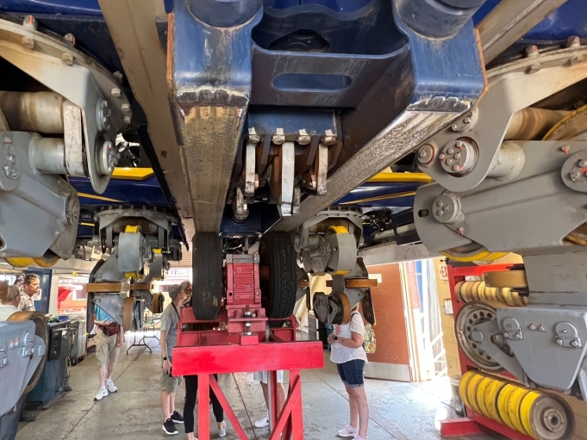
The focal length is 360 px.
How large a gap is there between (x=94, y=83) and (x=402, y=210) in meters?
4.57

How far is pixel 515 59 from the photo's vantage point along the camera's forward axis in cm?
160

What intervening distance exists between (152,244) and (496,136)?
158 inches

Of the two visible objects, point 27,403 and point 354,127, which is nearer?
point 354,127

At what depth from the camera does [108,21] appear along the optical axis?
3.25 ft

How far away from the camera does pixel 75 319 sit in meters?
8.95

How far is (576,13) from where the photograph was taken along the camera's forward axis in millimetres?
1508

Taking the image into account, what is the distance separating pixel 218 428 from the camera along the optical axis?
4.78 metres

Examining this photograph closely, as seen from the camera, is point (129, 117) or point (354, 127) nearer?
point (354, 127)

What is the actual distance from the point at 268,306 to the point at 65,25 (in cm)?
282

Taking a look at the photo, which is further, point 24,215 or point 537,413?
point 537,413

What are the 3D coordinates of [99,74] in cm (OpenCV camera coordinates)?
(-79, -59, 133)

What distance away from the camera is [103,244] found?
4.26 metres

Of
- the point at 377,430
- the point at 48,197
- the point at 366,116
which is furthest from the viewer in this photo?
the point at 377,430

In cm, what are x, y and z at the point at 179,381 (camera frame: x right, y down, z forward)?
(-221, 305, 663)

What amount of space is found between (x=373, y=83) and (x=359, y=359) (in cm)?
408

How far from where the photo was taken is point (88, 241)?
17.8 ft

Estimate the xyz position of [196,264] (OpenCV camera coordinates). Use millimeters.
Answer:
(-826, 371, 2907)

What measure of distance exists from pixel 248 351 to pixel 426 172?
145cm

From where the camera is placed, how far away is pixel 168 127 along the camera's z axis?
5.69 ft

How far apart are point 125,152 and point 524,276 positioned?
136 inches

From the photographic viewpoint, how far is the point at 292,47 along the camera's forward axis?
4.04ft

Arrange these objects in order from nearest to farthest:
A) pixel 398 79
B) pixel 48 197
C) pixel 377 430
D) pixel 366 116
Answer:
1. pixel 398 79
2. pixel 366 116
3. pixel 48 197
4. pixel 377 430
